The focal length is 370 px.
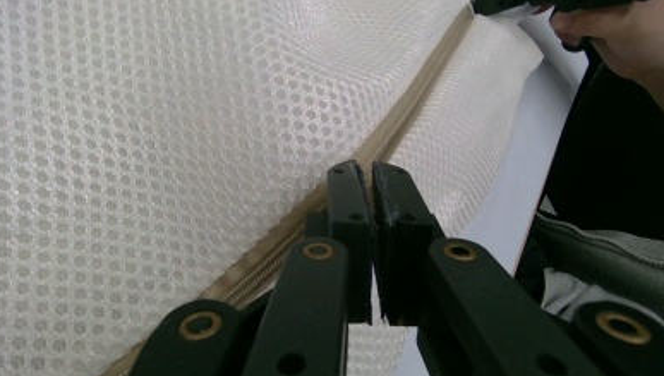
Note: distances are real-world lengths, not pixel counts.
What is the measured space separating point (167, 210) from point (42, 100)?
0.053 m

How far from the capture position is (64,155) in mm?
117

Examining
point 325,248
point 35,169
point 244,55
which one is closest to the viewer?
point 325,248

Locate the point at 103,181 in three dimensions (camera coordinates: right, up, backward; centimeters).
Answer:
(-7.5, 0.2, -12.1)

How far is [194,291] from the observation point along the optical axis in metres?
0.108

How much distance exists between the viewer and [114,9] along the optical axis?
13.3 cm

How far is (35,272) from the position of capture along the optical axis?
0.104m

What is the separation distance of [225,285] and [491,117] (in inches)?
8.02

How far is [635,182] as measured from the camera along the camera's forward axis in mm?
414

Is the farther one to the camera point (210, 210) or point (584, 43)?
point (584, 43)

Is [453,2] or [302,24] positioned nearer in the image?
[302,24]

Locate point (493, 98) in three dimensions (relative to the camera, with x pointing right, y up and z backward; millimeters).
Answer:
(110, 61, -256)

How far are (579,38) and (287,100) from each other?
0.320m

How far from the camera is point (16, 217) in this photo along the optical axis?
4.18 inches

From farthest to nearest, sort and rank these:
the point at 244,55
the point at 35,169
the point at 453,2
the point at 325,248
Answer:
the point at 453,2 → the point at 244,55 → the point at 35,169 → the point at 325,248

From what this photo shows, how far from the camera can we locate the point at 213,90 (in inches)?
5.57

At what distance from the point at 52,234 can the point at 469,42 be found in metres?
0.270

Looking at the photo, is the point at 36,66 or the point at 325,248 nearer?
the point at 325,248

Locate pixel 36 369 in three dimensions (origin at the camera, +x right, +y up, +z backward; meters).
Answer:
(-0.075, -0.046, -0.093)

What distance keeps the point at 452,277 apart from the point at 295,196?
77 mm

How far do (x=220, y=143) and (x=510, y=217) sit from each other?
216 mm

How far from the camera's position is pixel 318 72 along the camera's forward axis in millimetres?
157

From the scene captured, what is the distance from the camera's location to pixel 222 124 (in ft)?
0.459
